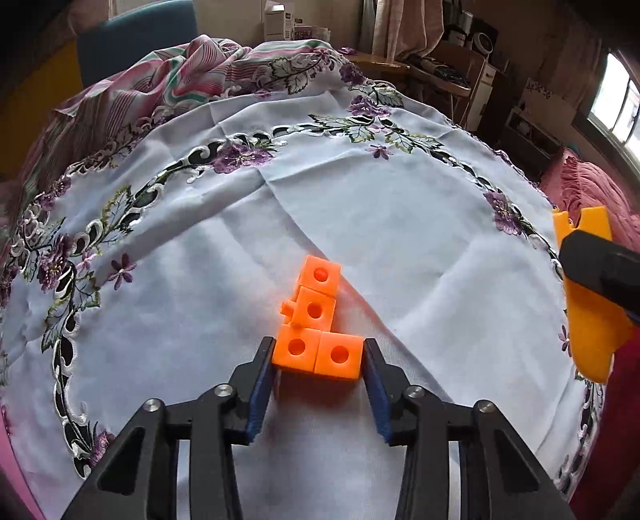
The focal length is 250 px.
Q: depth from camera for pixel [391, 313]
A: about 13.7 centimetres
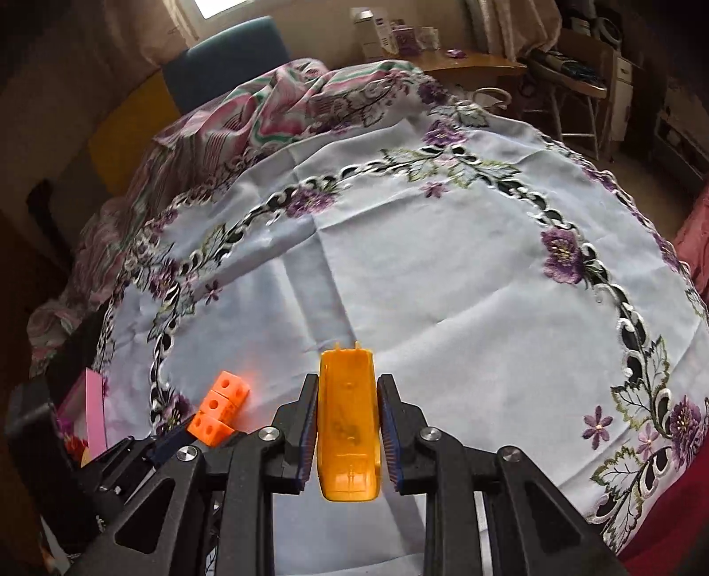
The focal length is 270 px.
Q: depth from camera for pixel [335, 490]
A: about 9.1 centimetres
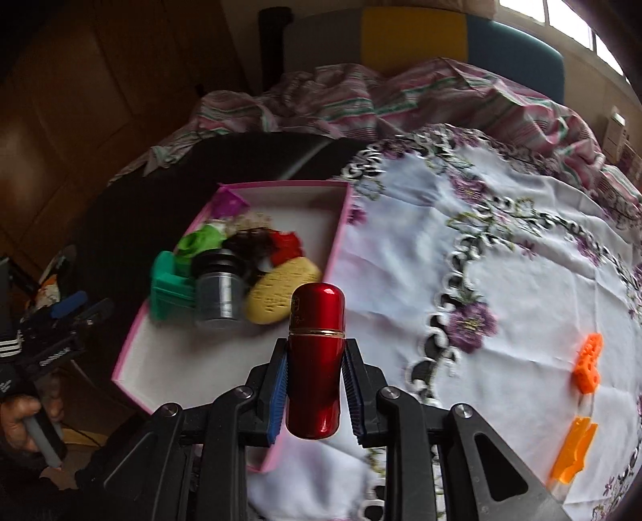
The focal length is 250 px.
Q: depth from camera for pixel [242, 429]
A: about 6.2 centimetres
